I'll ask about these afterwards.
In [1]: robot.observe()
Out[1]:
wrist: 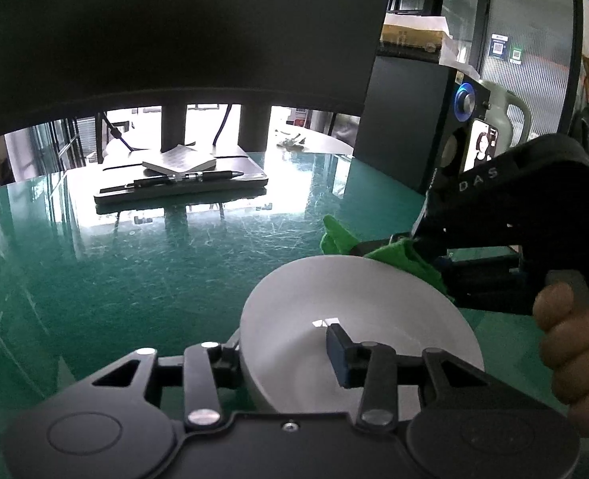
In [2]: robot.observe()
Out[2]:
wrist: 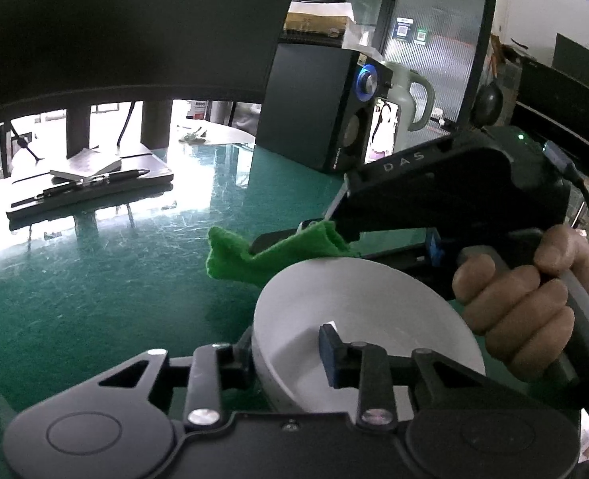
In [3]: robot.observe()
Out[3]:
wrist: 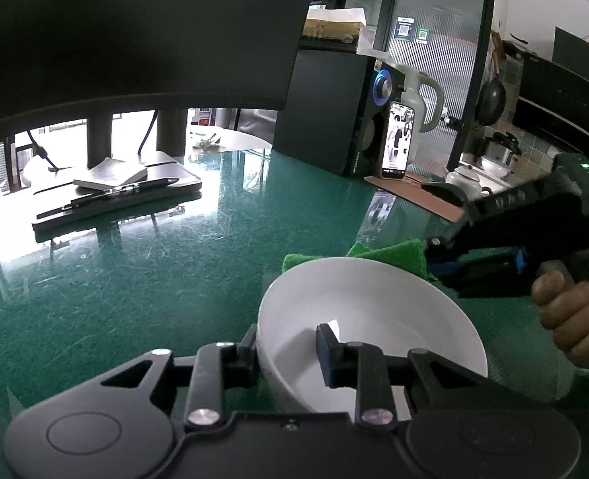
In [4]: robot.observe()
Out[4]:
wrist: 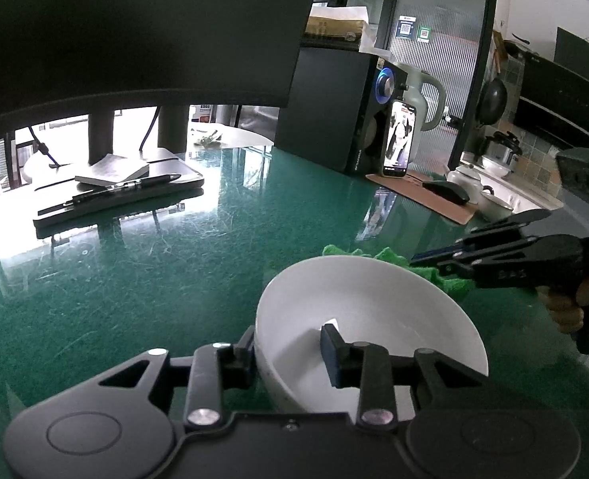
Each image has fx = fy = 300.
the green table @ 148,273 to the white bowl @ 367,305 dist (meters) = 0.16
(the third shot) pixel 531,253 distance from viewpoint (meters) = 0.15
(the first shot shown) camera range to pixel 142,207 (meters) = 0.29
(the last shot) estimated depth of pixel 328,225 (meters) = 0.32
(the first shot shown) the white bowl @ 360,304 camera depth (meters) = 0.15
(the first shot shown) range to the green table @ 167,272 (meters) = 0.21
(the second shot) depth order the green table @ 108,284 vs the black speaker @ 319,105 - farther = black speaker
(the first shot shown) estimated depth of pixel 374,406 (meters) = 0.06
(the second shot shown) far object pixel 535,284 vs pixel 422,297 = pixel 422,297
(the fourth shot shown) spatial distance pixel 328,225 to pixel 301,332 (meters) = 0.19
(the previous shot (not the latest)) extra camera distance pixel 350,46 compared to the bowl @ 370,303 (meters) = 0.29
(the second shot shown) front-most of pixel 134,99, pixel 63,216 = pixel 63,216
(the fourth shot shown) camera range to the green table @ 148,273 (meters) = 0.20
